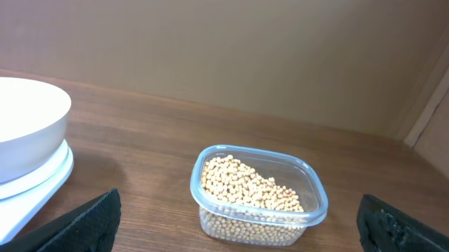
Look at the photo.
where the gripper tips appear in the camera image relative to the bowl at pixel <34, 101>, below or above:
Below
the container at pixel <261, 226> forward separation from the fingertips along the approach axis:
0.118 meters
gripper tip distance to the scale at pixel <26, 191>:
0.293 meters
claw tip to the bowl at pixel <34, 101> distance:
0.370 meters
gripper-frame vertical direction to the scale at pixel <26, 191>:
Down
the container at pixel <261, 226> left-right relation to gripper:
Right
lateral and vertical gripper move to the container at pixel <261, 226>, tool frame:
0.023 meters to the right / 0.147 meters down
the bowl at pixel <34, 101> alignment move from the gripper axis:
0.281 meters to the left / 0.048 meters down
